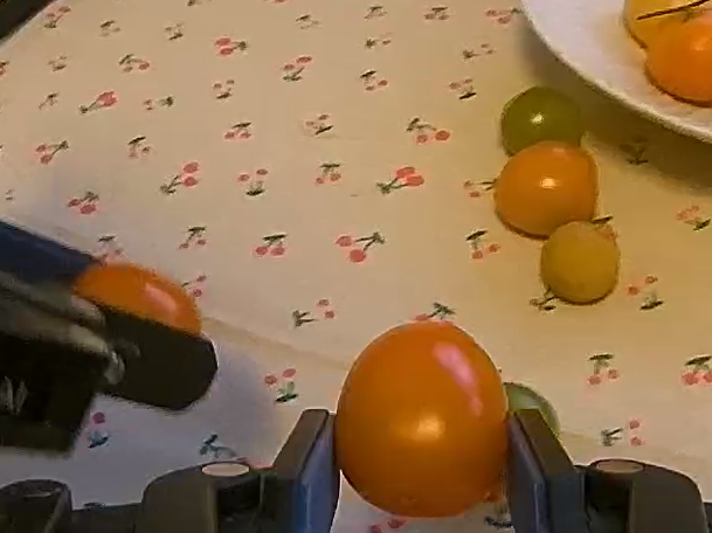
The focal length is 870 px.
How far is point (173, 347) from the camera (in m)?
0.18
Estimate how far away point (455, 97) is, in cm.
35.9
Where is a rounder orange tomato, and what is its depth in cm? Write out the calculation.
Position in the image: (420, 419)
Endpoints: (422, 320), (422, 518)
Size in pixels = 518 - 320 = 198 px
Actual size ~ 3.2 cm
Depth = focal length * actual size / size in pixels = 870 * 3.2 / 198 = 14.1 cm
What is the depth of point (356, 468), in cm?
13.6
